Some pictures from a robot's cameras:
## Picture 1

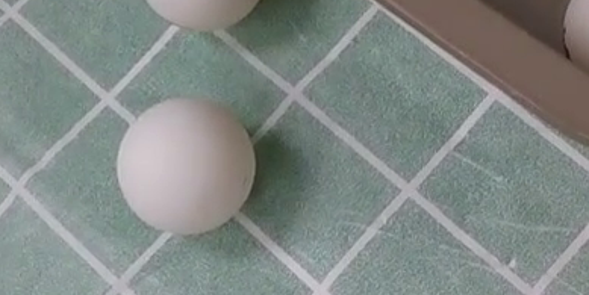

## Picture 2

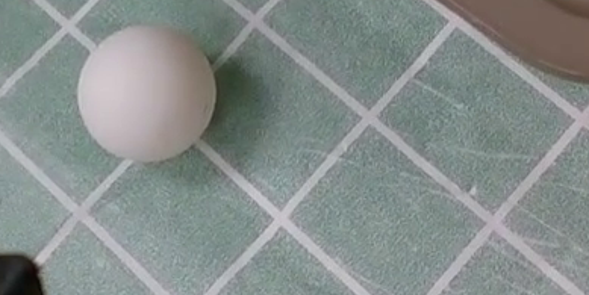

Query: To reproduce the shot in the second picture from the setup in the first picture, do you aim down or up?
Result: Down
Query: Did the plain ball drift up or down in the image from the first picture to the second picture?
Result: Up
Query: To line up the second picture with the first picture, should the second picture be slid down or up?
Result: Down
